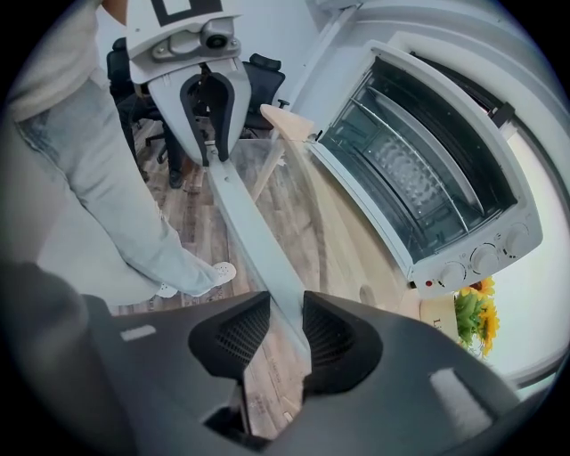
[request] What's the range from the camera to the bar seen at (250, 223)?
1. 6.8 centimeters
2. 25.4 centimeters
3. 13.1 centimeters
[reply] 3
